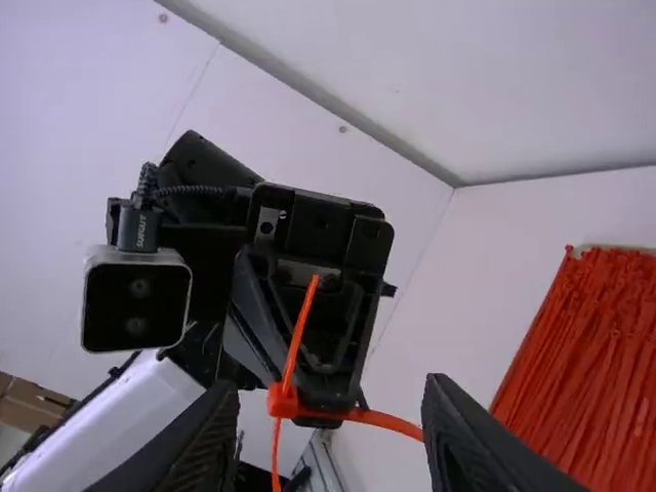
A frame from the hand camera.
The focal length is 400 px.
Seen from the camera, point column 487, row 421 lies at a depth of 6.8 centimeters.
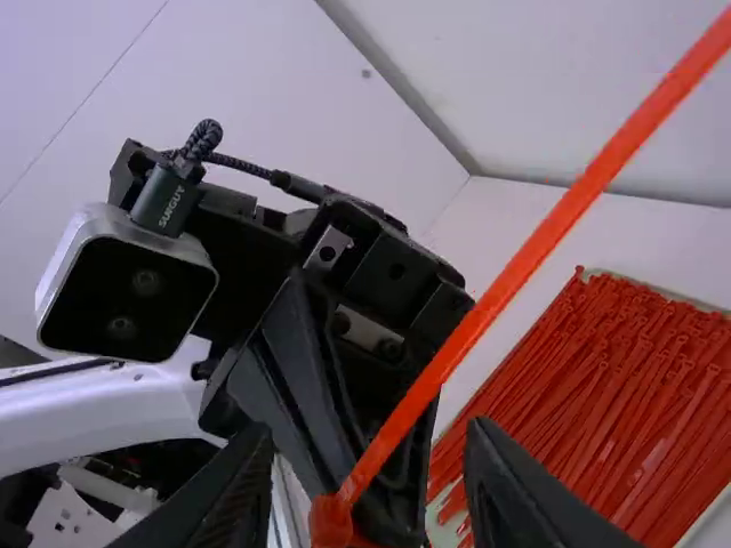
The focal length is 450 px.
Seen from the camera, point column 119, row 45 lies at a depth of 68.7 centimeters.
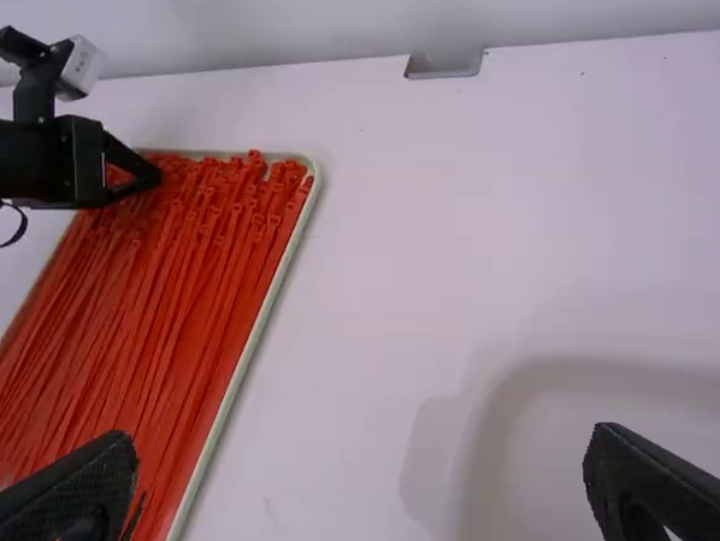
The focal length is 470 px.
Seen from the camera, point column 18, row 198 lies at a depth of 34.4 centimeters.
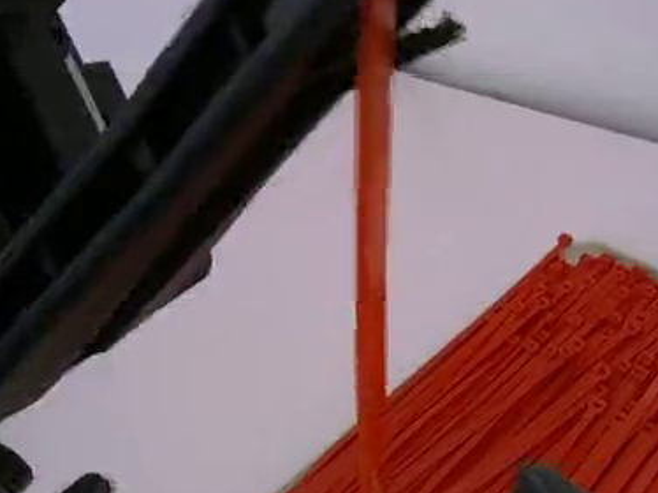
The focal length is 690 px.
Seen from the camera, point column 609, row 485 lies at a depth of 37.7 centimeters.
